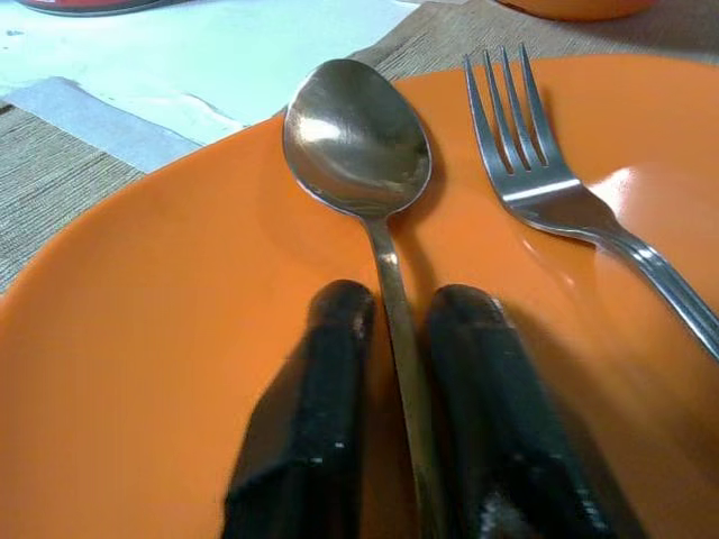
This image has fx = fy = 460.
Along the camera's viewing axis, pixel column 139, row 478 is 0.08 meters out.
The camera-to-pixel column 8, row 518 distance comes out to 0.08 meters.
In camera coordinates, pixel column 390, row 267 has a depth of 0.11 meters.
